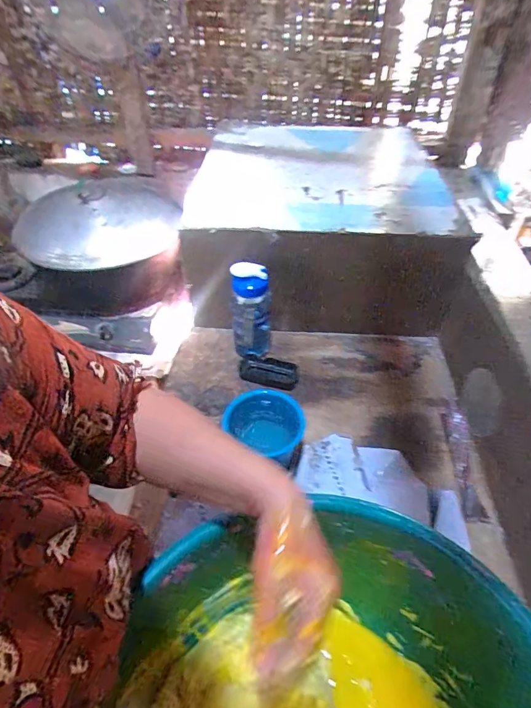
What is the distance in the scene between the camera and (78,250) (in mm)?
1053

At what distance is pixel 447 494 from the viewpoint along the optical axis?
0.641 metres

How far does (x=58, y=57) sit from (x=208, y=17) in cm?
46.4

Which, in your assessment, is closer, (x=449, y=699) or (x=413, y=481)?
(x=449, y=699)

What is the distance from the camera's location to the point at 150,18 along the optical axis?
3.907 ft

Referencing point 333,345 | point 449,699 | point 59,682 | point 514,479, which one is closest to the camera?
point 59,682

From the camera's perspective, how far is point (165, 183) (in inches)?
56.87

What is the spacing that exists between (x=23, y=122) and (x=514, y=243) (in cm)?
157.7

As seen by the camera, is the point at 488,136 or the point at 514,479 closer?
the point at 514,479

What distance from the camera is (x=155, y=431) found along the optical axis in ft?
1.196

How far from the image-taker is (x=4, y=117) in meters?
1.364

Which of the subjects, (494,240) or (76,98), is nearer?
(494,240)

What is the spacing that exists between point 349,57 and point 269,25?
0.820ft

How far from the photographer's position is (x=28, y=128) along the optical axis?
4.564 ft

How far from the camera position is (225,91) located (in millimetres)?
1315

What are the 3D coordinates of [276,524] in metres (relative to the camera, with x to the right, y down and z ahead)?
(0.008, 0.127, 0.306)

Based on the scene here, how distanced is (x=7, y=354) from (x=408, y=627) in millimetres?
515

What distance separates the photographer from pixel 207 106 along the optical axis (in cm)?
133.5

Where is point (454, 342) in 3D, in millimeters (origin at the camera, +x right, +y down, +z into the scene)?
(402, -25, 867)

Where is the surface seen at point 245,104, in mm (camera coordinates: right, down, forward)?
(-67, -829, 1347)

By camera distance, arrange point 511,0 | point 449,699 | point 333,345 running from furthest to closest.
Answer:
point 511,0, point 333,345, point 449,699

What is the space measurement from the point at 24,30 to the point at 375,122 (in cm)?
108.5

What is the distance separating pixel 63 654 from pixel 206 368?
1.929ft
